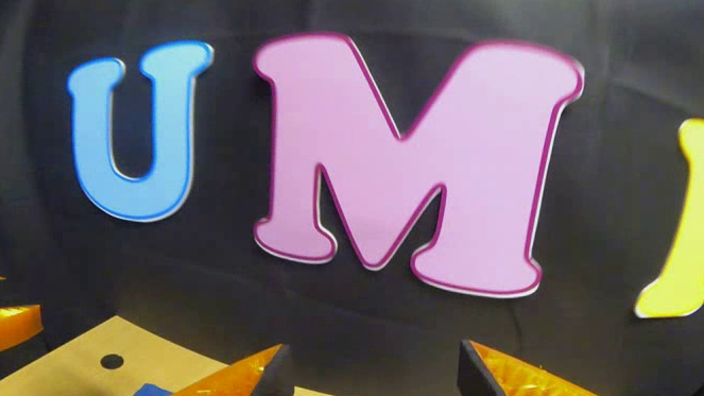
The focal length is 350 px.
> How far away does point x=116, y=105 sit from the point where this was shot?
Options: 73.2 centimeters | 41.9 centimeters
41.9 centimeters
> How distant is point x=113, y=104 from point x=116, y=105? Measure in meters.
0.009 meters
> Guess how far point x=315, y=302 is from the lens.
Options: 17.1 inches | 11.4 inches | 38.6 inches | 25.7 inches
17.1 inches
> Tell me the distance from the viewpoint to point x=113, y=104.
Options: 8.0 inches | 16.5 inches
16.5 inches
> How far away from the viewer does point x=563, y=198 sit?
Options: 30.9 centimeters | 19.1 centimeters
30.9 centimeters
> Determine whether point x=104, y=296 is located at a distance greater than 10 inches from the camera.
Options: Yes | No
Yes
